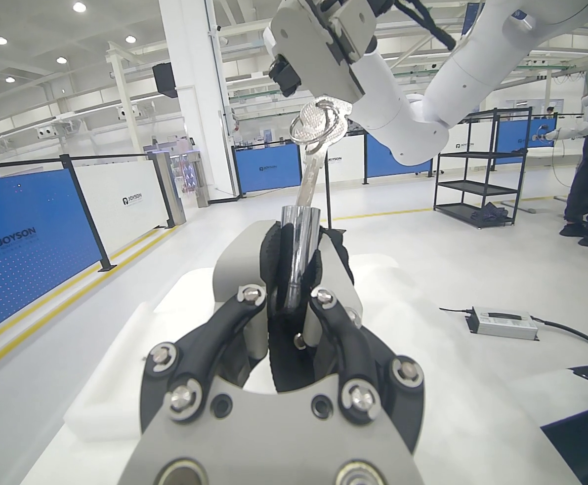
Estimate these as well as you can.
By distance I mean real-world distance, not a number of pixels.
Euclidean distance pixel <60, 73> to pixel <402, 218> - 7.27 m.
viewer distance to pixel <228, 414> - 0.06 m.
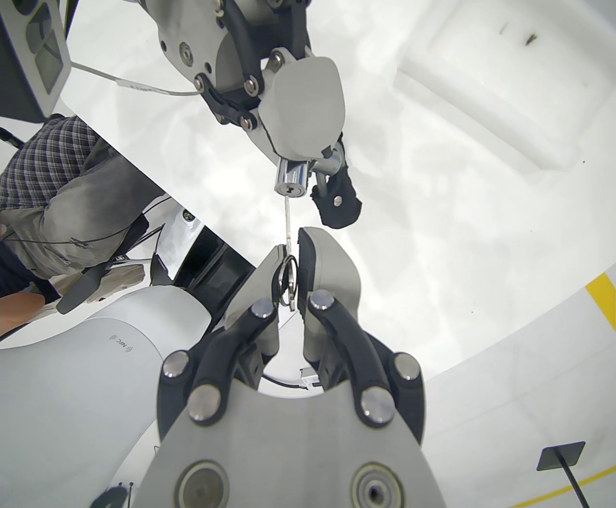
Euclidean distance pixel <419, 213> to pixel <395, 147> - 0.11 m.
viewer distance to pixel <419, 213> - 0.36 m.
